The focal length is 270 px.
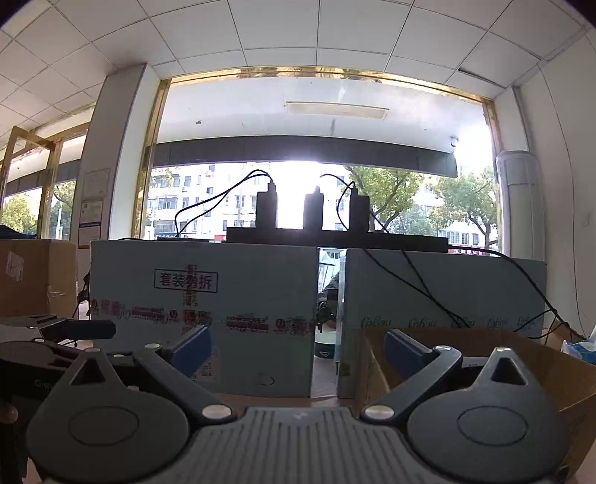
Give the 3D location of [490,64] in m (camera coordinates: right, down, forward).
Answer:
(1.545, -1.611, 1.396)

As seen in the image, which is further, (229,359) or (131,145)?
(131,145)

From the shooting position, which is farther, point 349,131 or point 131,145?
point 349,131

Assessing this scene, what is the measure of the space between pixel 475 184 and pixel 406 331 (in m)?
3.544

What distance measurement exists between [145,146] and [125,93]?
1.797 feet

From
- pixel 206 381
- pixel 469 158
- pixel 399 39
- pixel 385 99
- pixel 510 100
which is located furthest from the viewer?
pixel 469 158

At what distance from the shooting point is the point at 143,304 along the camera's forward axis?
453 mm

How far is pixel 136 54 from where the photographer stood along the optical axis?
1.550 metres

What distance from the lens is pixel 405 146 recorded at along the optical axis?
3218mm

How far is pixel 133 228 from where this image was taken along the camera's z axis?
6.866ft

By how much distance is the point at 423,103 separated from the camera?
7.582 ft

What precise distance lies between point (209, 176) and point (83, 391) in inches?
135.97

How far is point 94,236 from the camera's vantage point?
1721 mm

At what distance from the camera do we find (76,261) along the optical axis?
624mm

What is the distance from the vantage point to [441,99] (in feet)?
7.045

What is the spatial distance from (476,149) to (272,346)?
3600 mm

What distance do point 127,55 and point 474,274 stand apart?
2767 millimetres

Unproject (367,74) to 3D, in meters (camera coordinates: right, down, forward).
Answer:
(0.612, -1.693, 2.014)

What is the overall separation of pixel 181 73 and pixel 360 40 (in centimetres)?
160.3

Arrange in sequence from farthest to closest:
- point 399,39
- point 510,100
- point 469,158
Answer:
1. point 469,158
2. point 510,100
3. point 399,39

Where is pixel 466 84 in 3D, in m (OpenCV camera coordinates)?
(1.513, -1.626, 1.780)

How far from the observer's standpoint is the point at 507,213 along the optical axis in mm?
1498
